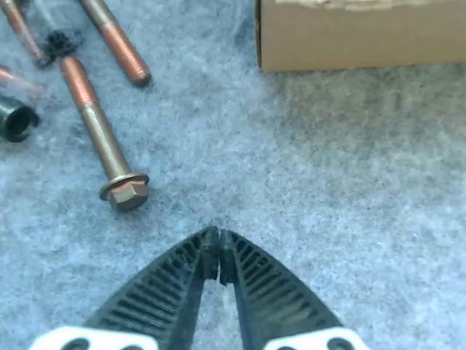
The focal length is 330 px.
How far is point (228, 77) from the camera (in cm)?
14.7
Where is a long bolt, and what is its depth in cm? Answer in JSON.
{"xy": [98, 130], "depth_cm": 14.0}
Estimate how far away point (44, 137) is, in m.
0.148
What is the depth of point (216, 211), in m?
0.139
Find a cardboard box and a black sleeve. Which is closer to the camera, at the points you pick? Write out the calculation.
Cardboard box: at (360, 37), depth ≈ 11.2 cm
Black sleeve: at (15, 120), depth ≈ 14.0 cm
Comparison: 11.2 < 14.0
Closer: cardboard box
